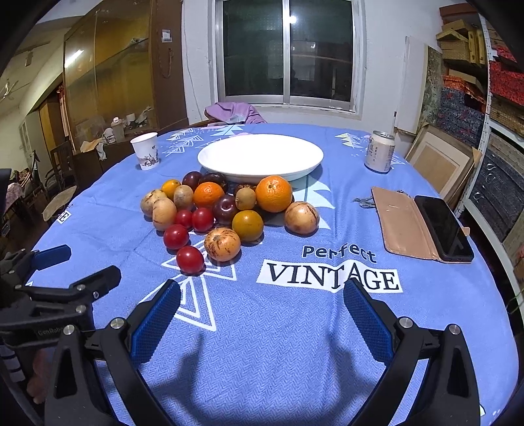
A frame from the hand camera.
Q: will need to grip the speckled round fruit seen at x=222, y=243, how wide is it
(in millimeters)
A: 38 mm
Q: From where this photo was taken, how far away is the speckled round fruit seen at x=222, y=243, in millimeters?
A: 205 mm
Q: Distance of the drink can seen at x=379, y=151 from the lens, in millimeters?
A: 378 mm
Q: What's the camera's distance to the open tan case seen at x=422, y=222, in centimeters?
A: 26.0 cm
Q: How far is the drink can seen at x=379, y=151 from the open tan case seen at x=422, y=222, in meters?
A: 0.199 m
